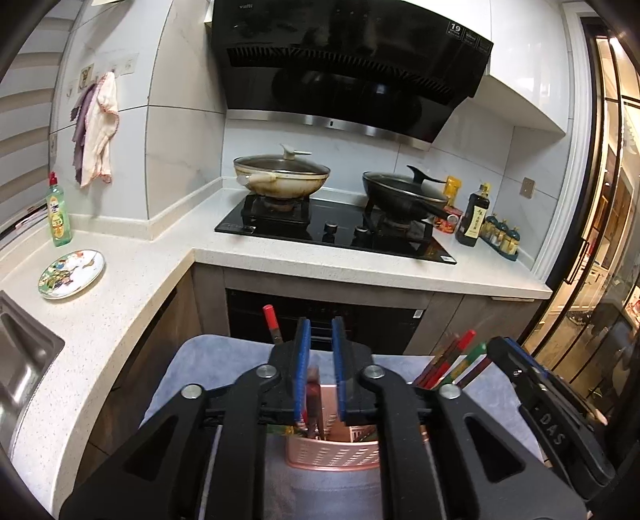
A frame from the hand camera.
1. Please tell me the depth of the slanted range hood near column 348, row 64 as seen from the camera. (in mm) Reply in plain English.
Along the camera's viewing axis, the slanted range hood near column 348, row 64 is 643 millimetres out.
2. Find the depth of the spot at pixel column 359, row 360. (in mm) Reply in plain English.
Measured from the camera, the spot at pixel column 359, row 360 is 85 millimetres away.
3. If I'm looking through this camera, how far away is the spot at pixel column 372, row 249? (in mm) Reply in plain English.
The distance from the camera to the spot at pixel column 372, row 249 is 705 millimetres.
